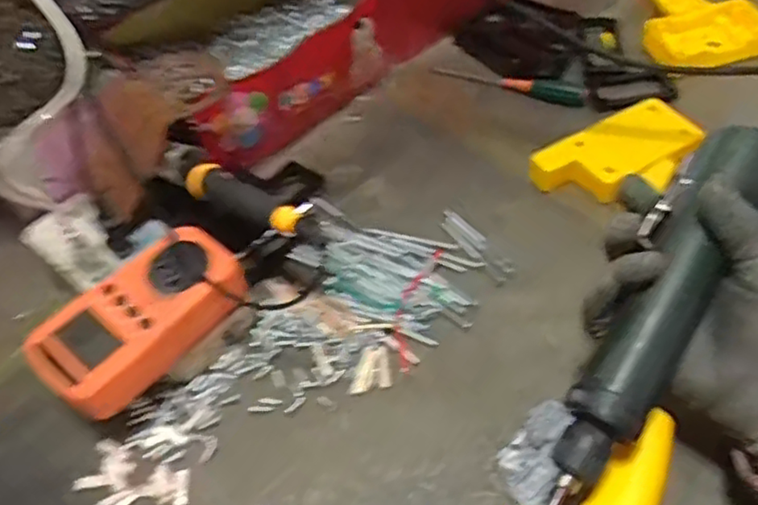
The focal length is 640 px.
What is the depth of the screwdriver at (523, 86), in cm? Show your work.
Opposite edges: (431, 69), (587, 100)
Real size across the line of sight ≈ 14.1 cm
Size in pixels = √((587 − 431)² + (100 − 69)²) = 159 px
Distance from the camera = focal length × real size ÷ size in pixels = 640 × 14.1 ÷ 159 = 56.8 cm
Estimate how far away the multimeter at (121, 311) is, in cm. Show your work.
Opposite edges: (51, 391), (225, 247)
Real size across the line of sight ≈ 14.2 cm
Size in pixels = √((225 − 51)² + (391 − 247)²) = 226 px
Distance from the camera = focal length × real size ÷ size in pixels = 640 × 14.2 ÷ 226 = 40.2 cm
